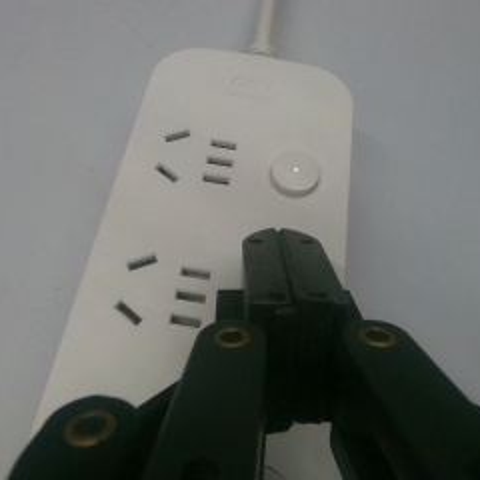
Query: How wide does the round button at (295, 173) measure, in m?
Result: 0.014 m
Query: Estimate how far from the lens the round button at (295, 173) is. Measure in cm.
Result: 12.6 cm
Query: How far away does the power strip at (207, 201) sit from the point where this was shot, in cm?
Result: 12.2 cm
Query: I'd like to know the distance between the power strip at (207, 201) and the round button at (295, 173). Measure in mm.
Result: 27 mm
